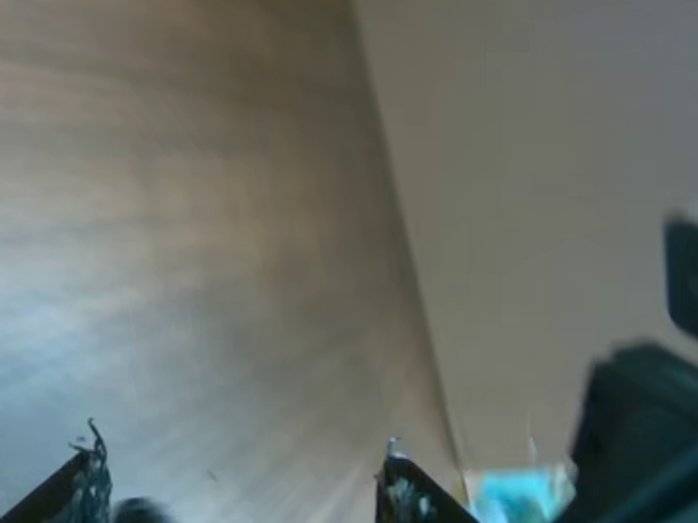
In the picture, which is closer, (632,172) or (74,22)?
(74,22)

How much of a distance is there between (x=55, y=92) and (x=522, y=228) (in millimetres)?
683

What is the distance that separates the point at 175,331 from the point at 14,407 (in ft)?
0.452

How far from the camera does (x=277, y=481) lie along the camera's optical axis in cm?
50.1

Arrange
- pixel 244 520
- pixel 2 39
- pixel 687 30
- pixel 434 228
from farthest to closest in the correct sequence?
pixel 434 228 → pixel 687 30 → pixel 244 520 → pixel 2 39

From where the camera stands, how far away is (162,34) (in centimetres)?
46.4

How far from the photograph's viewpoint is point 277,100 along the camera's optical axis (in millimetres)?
628

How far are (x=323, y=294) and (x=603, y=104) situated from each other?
1.512 ft

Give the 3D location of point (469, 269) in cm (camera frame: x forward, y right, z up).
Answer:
(93.1, 16.6, -1.1)

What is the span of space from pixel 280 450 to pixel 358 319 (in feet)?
0.764

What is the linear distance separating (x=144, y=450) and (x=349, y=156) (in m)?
0.500

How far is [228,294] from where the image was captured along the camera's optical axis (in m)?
0.483

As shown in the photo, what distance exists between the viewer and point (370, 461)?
2.219ft

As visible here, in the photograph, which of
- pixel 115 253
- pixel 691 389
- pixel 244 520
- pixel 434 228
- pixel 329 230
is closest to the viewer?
pixel 691 389

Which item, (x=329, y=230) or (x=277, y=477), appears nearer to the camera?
(x=277, y=477)

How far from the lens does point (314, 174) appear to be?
677 mm

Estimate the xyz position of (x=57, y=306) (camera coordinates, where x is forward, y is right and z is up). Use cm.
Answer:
(32.5, -15.9, -2.5)

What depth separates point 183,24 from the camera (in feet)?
1.617

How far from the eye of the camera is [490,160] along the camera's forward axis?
0.898 meters

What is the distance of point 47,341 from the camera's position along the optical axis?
315 millimetres

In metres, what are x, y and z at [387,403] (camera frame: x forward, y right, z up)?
(0.754, 0.042, -0.166)

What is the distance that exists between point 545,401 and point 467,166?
346 mm

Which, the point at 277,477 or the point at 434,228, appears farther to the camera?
the point at 434,228
